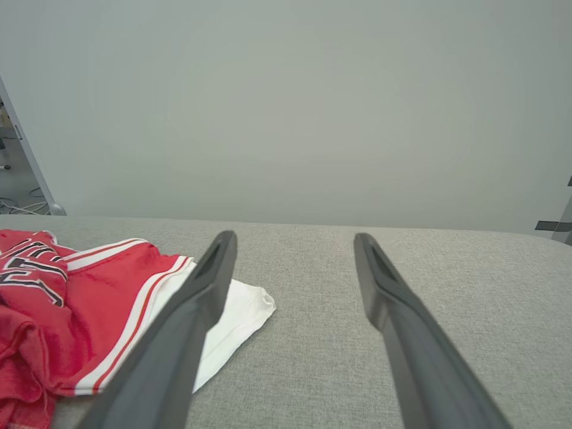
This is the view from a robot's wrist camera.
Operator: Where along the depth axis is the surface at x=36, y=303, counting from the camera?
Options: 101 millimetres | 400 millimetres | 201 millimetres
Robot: 201 millimetres
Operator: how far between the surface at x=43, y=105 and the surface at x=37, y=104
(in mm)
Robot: 17 millimetres
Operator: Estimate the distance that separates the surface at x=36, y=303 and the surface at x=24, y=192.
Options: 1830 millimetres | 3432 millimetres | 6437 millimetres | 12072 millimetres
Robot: 1830 millimetres
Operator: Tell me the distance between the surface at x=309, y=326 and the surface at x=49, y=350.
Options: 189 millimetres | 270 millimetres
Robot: 189 millimetres
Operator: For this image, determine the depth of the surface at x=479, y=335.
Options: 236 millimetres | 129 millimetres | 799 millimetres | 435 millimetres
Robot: 236 millimetres
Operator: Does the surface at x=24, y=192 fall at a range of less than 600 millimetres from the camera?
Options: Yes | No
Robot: No
